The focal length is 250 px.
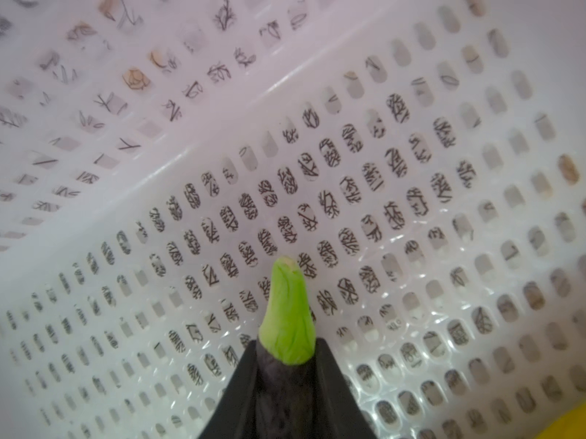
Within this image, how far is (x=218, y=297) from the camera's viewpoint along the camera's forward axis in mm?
111

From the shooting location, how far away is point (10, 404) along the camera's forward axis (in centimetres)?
13.1

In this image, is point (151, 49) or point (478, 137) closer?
point (151, 49)

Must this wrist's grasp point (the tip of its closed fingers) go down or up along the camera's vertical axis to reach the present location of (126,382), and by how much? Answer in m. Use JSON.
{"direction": "down", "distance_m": 0.027}

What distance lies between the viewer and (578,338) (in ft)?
0.311

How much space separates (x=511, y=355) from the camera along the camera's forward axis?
99 millimetres

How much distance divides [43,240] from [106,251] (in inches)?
1.13

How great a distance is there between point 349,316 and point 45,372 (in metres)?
0.156

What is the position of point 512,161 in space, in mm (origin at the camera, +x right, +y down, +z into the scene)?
(80, -20, 91)

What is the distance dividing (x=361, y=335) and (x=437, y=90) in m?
0.096

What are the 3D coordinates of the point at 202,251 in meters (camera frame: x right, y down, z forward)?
(-0.041, 0.013, 0.109)

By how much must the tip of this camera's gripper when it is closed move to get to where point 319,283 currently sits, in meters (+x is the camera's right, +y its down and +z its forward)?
(0.014, -0.023, 0.010)

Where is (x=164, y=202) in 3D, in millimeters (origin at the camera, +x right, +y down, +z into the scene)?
(-58, -7, 109)

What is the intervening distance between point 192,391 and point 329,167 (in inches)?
4.61

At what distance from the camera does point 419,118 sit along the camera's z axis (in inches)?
3.66

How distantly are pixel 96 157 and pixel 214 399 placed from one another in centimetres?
11.2

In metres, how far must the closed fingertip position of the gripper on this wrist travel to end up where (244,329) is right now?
0.025

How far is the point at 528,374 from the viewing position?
0.099 meters

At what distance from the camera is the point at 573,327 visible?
0.311 feet

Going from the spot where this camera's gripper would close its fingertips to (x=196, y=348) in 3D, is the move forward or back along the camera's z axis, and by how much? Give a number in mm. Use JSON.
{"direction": "forward", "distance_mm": 20}

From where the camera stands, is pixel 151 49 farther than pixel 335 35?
No

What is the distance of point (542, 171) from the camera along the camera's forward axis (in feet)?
0.297

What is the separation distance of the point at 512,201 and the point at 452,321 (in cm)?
4.9

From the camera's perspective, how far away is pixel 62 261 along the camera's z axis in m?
0.117
